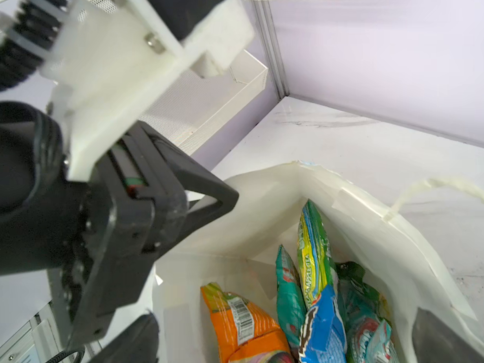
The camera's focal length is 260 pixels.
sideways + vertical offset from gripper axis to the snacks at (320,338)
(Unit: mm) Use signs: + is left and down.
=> -32, 108
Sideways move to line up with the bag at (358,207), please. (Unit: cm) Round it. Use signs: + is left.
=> -6
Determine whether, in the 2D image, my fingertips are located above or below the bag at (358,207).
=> below
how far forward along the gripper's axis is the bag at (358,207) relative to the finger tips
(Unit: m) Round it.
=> 0.10
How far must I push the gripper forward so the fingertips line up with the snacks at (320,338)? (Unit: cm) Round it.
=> 7
